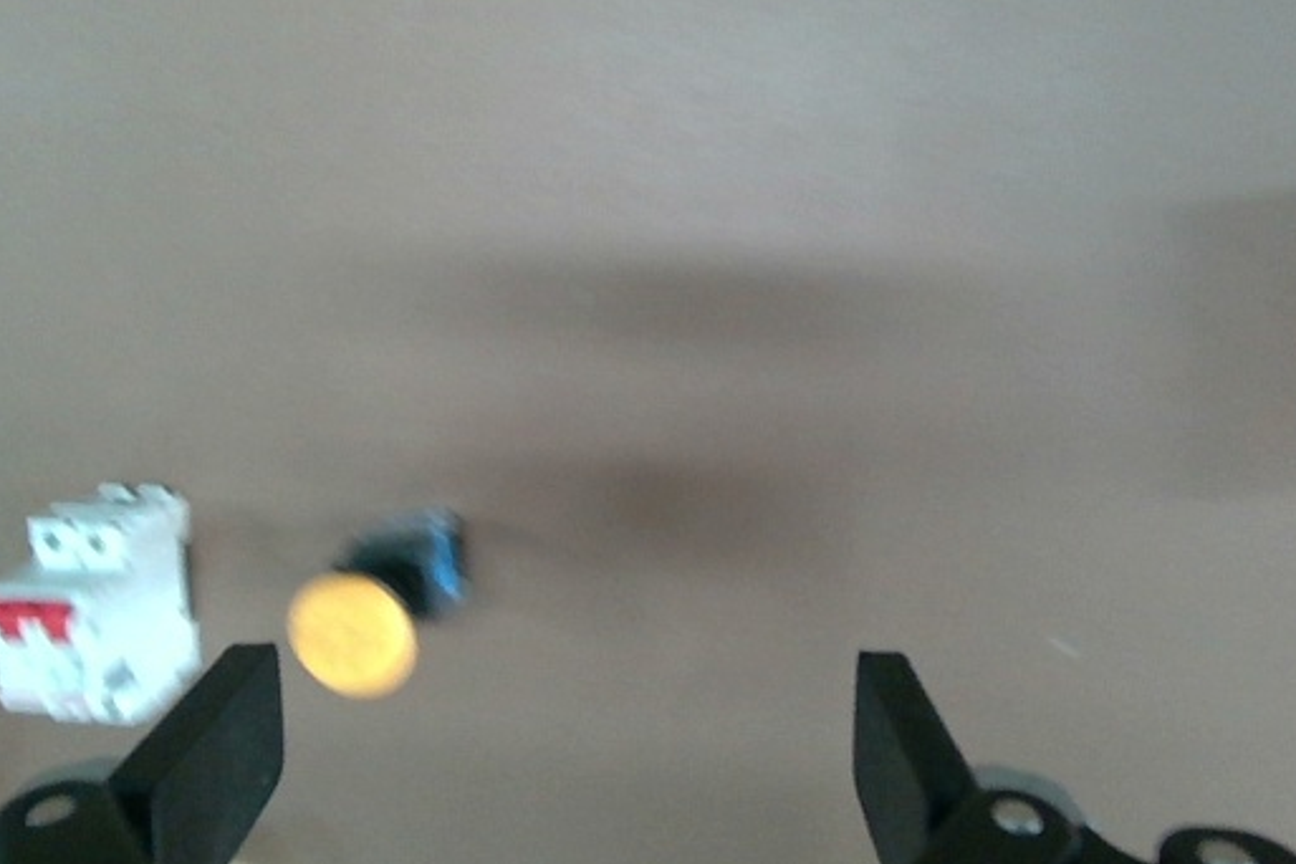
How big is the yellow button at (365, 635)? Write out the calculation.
Real size ~ 4.1 cm
Endpoints: (289, 635), (415, 635)
Size in the image = 415 - 289 = 126 px
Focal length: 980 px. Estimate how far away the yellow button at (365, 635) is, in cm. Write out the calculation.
Distance from the camera = focal length * real size / size in the image = 980 * 4.1 / 126 = 31.9 cm
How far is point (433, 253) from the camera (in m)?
0.37
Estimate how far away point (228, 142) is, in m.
0.37
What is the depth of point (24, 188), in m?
0.38
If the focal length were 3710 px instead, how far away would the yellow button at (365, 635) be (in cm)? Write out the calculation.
Distance from the camera = focal length * real size / size in the image = 3710 * 4.1 / 126 = 120.7 cm
